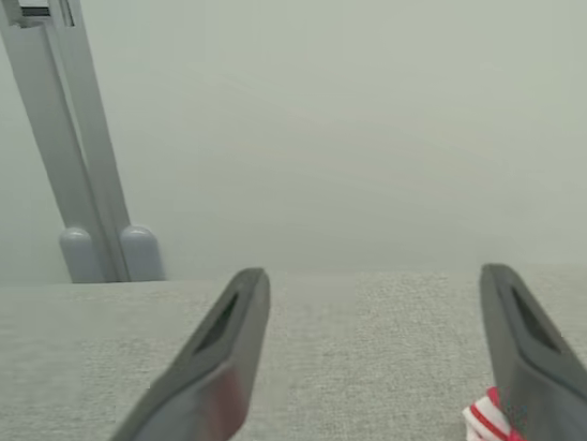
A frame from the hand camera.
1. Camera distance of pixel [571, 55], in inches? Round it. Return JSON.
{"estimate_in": 21}
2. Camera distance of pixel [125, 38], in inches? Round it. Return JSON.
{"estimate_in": 21}
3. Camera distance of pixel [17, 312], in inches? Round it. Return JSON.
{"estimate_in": 13}
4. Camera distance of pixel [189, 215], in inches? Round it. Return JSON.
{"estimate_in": 25}
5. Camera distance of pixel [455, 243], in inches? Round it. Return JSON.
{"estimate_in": 26}
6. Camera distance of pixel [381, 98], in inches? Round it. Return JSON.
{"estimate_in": 22}
